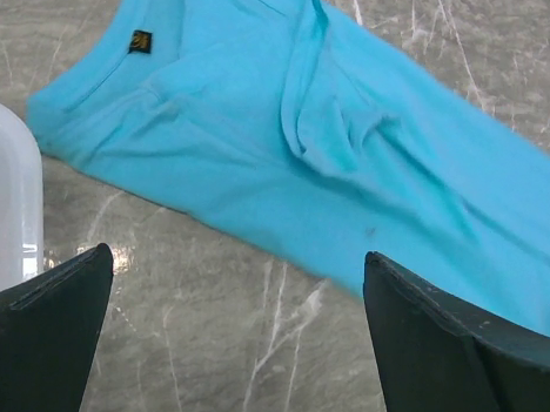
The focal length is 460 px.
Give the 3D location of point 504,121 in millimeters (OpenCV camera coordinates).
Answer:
(224, -83, 457)

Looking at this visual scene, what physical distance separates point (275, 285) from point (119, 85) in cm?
18.9

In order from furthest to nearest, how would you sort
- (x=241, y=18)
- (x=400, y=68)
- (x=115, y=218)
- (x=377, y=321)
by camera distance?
(x=400, y=68), (x=241, y=18), (x=115, y=218), (x=377, y=321)

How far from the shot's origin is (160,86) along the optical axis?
1.130 ft

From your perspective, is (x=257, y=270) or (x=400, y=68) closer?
(x=257, y=270)

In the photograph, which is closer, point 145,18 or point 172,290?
point 172,290

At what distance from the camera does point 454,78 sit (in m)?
0.448

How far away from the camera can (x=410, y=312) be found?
107 mm

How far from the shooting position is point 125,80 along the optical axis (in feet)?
1.106

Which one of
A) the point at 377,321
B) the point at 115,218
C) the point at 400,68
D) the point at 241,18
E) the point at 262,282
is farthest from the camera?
the point at 400,68

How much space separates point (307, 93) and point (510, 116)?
0.721ft

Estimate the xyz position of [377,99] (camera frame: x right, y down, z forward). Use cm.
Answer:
(9.0, -9.4, 40.9)

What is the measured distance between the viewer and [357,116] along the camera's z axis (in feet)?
1.303

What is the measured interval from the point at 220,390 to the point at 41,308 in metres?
0.241

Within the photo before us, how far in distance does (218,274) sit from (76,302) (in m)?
0.214

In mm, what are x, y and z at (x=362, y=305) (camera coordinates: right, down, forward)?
(68, 78, 364)

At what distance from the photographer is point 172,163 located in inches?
13.13

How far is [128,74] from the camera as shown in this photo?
33.9 cm

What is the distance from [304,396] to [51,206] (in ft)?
0.734

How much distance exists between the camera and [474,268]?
0.404m

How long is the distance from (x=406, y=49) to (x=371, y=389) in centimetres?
30.2

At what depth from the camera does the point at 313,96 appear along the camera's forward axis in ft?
1.262
